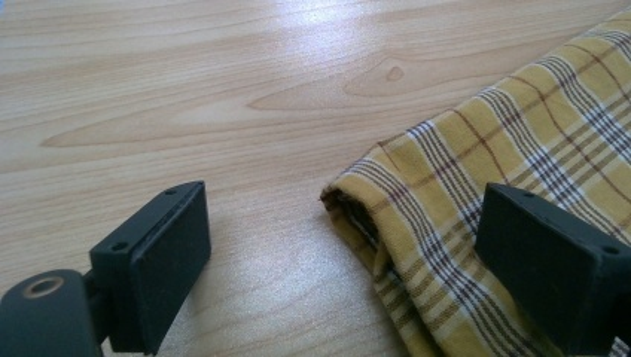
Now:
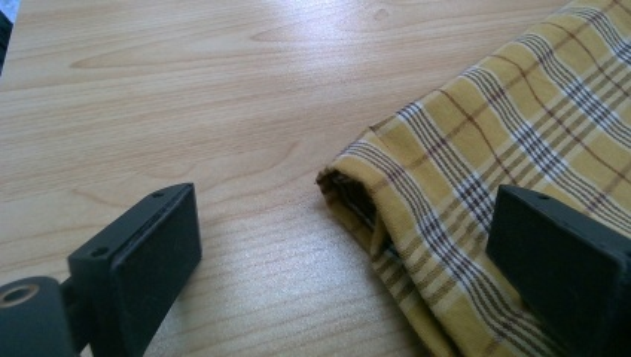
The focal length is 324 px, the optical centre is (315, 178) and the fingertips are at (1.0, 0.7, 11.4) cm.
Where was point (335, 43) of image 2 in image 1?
[343, 112]
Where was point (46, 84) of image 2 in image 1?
[12, 168]
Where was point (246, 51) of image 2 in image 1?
[242, 123]
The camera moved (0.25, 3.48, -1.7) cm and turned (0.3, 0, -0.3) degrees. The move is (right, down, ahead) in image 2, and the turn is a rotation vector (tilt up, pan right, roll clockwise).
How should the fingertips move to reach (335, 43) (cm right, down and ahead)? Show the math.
In image 1: (343, 112)
Lens distortion: small
With the camera's turn undone = (343, 112) rotated by (-0.3, 0, 0.3) degrees = (343, 114)
Shift in y = 114 − 43 = 71 px
Pixels from centre = 114 − 178 = -64 px
Depth = (focal length × move down − pixels from centre × move ahead) ÷ shift = (324 × 3.48 − (-64) × (-1.7)) ÷ 71 = (1127.52 − 108.8) ÷ 71 = 1018.72 ÷ 71 = 14.3 cm
Right of the camera = (x − centre x) × depth ÷ focal length = (335 − 315) × 14.3 ÷ 324 = 0.9 cm
Down from the camera = (y − centre y) × depth ÷ focal length = (43 − 178) × 14.3 ÷ 324 = -6.0 cm
Offset = (right, down, depth) − fingertips = (0.9, -6.0, 14.3) − (1.0, 0.7, 11.4) = (-0.1, -6.7, 2.9) cm
Between the fingers? no
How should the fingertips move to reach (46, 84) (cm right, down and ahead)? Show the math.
In image 1: (12, 168)
Lens distortion: small
With the camera's turn undone = (12, 168) rotated by (-0.3, 0, 0.3) degrees = (12, 168)
Shift in y = 168 − 84 = 84 px
Pixels from centre = 168 − 178 = -10 px
Depth = (focal length × move down − pixels from centre × move ahead) ÷ shift = (324 × 3.48 − (-10) × (-1.7)) ÷ 84 = (1127.52 − 17) ÷ 84 = 1110.52 ÷ 84 = 13.2 cm
Right of the camera ≈ -11.1 cm
Down from the camera ≈ -3.9 cm
Offset = (right, down, depth) − fingertips = (-11.1, -3.9, 13.2) − (1.0, 0.7, 11.4) = (-12.1, -4.6, 1.8) cm
Between the fingers? no
